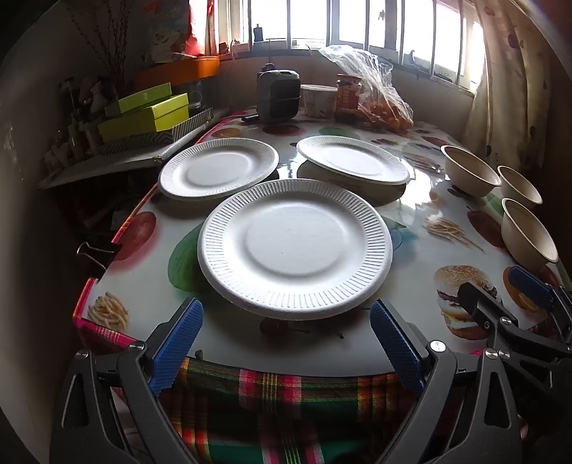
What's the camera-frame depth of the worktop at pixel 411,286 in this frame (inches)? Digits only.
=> 6.4
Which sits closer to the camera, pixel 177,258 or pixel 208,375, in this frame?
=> pixel 208,375
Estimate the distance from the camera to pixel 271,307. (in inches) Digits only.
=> 5.5
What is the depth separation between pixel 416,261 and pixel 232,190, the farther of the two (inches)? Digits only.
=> 2.4
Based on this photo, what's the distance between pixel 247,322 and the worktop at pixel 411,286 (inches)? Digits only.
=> 5.4
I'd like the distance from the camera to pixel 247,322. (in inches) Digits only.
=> 5.8
